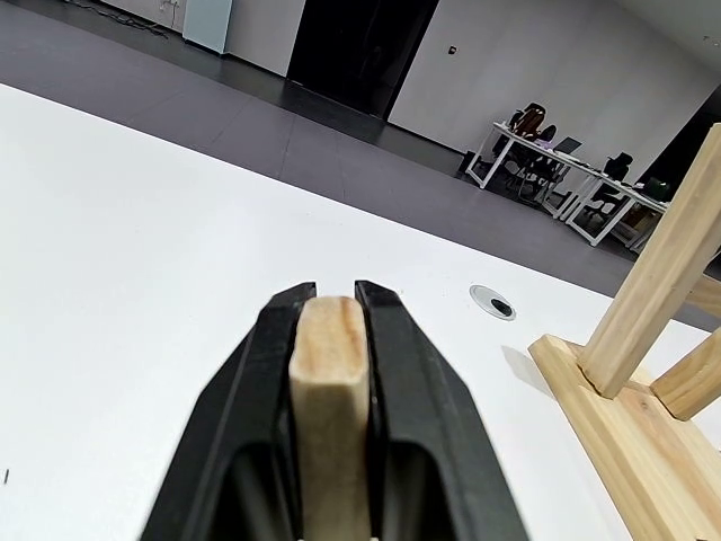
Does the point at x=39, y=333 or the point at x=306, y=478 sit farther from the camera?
point at x=39, y=333
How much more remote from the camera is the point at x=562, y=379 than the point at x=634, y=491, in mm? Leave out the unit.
84
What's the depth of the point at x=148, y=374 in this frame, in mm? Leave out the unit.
184
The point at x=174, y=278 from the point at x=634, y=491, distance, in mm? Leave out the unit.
358
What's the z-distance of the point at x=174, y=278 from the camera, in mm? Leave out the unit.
246
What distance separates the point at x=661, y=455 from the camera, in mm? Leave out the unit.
270
